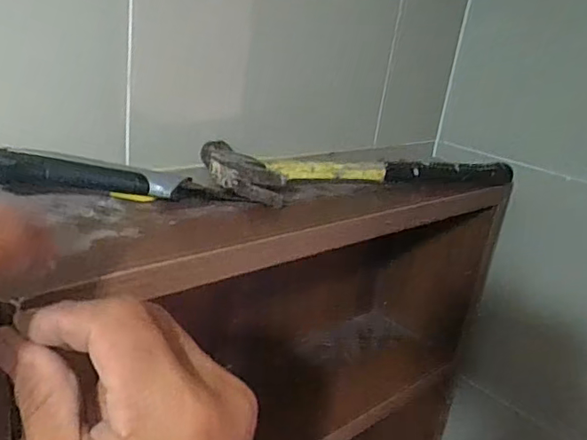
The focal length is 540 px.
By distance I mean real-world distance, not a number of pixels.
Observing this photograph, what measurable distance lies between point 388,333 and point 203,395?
0.423 metres

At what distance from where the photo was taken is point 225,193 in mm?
388

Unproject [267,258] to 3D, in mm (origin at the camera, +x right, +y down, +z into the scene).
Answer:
(-16, 24, 331)

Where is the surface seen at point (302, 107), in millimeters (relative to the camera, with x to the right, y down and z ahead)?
(14, -172, 833)

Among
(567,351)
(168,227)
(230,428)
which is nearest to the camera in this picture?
(230,428)

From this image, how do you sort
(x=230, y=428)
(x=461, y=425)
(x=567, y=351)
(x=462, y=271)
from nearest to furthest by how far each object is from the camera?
(x=230, y=428), (x=462, y=271), (x=567, y=351), (x=461, y=425)

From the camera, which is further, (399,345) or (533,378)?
(533,378)

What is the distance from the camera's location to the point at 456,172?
48.5cm

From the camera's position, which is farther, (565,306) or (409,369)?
(565,306)

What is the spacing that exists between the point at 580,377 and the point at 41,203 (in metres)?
0.592

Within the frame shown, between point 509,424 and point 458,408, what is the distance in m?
0.098

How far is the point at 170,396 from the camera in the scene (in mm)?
189

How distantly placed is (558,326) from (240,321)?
406mm

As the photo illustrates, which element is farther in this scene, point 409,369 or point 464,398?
point 464,398

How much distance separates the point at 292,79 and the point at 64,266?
0.643 m

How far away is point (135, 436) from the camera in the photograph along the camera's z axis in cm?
18.8

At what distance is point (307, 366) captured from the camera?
559mm

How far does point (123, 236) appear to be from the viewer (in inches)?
12.22

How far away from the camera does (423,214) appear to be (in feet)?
1.461

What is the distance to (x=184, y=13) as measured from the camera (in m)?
0.876

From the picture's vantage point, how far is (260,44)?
865 mm

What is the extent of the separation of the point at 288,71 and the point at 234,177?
20.18 inches

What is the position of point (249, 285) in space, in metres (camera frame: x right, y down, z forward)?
(-0.045, 0.066, 0.549)
